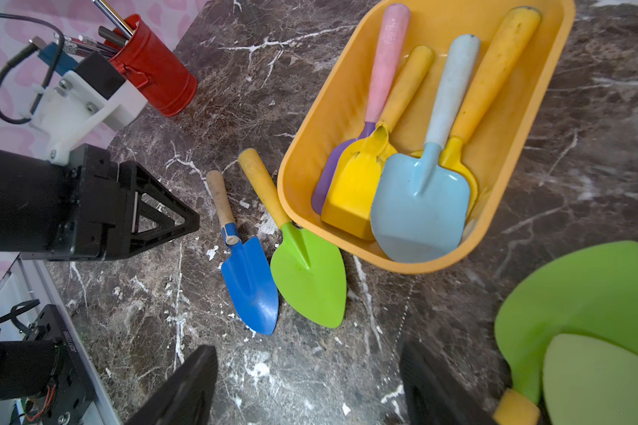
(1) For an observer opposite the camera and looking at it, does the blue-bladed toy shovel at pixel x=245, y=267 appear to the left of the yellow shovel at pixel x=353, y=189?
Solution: no
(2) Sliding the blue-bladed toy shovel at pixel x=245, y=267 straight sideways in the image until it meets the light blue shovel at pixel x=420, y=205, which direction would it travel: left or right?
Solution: right
